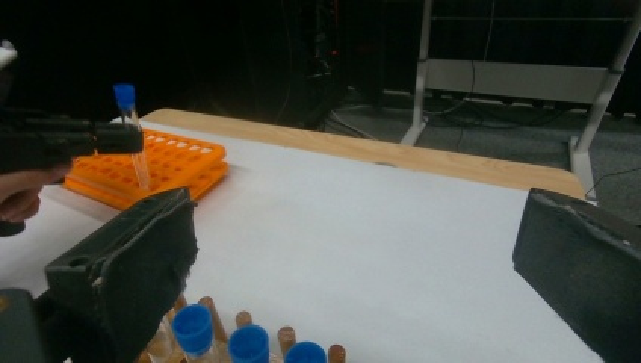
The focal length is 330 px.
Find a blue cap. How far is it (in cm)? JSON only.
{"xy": [192, 319], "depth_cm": 14.6}
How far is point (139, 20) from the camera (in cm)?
135.6
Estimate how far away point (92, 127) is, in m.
0.306
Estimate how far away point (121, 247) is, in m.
0.063
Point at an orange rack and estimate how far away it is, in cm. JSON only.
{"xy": [185, 162], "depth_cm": 40.6}
